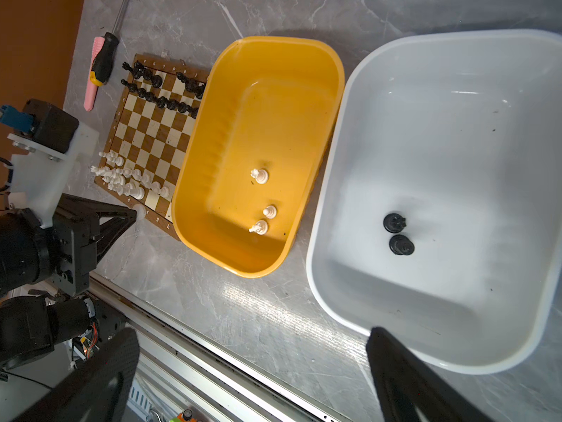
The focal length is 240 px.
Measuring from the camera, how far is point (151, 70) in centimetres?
38.2

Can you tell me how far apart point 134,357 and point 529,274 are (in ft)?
0.87

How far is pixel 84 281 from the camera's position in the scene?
19.3cm

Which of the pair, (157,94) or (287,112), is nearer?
(287,112)

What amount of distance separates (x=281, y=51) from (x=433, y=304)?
297mm

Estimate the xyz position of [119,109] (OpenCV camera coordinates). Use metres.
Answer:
(-0.301, -0.177, 0.401)

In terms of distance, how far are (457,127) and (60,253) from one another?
15.34 inches

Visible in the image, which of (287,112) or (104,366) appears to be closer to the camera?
(104,366)

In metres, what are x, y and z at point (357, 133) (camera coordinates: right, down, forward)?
(0.085, -0.083, 0.280)

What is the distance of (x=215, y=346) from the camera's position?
33.7 centimetres

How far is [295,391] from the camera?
29.9 centimetres

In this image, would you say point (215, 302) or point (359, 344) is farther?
point (215, 302)

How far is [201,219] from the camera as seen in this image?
328mm

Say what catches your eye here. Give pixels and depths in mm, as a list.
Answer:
- white tub (470, 109): 257 mm

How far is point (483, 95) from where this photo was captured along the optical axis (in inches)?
9.89

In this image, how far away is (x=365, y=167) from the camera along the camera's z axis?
28.3 centimetres

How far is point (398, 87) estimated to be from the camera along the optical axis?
26.8cm

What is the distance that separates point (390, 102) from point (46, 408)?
1.070 ft
